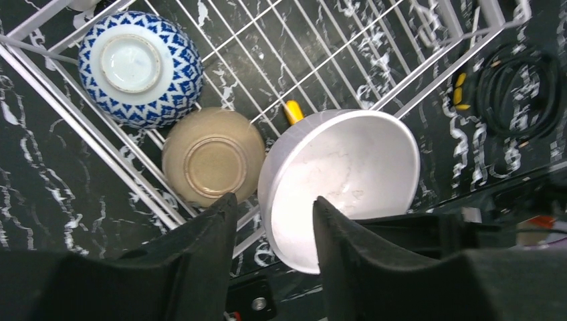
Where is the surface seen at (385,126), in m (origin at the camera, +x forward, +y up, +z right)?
(0.184, 0.024, 0.069)

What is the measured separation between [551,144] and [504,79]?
16.6 cm

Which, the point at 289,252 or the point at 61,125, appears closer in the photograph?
the point at 289,252

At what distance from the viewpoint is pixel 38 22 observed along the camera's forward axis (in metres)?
0.223

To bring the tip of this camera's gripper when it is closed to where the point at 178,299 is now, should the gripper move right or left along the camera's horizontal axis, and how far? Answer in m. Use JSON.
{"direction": "left", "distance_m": 0.020}

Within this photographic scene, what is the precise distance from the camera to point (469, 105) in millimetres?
428

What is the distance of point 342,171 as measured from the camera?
0.214 meters

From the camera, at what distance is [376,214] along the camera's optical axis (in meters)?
0.225

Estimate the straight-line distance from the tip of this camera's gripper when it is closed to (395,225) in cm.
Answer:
9.8

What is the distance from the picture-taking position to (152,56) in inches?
9.76

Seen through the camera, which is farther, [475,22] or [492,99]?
[492,99]

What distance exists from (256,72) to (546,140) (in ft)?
1.715

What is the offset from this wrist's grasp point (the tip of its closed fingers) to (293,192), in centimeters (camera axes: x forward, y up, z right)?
(5.0, -0.2, 1.3)

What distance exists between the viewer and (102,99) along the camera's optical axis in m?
0.258

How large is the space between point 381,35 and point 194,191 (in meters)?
0.326

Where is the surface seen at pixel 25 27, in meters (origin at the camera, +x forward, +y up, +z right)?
(0.218, 0.104, -0.193)

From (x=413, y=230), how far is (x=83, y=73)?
11.71 inches

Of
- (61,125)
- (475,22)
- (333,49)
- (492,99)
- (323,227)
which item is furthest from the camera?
(492,99)

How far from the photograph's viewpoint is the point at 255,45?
362mm

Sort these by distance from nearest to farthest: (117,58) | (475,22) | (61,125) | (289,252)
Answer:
(289,252), (117,58), (61,125), (475,22)

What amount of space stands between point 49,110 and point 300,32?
0.311 m

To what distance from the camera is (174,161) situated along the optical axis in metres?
0.271

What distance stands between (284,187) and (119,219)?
0.882 ft

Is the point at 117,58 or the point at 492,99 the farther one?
the point at 492,99

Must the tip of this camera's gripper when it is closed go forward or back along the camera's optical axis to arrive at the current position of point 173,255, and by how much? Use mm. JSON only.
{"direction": "back", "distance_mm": 81}

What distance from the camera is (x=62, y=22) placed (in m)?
0.310

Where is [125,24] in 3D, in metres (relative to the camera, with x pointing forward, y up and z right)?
(0.247, 0.120, -0.132)
